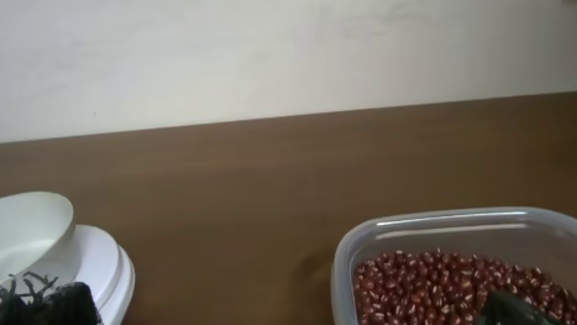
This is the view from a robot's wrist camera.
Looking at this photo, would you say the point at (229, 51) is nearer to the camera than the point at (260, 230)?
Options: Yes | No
No
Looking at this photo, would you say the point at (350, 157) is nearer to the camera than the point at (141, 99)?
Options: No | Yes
Yes
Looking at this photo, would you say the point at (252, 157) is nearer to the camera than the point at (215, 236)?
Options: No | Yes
No
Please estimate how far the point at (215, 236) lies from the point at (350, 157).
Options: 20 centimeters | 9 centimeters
20 centimeters
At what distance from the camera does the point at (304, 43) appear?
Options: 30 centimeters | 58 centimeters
58 centimeters
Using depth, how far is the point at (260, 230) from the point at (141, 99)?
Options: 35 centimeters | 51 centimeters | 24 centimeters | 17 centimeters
35 centimeters
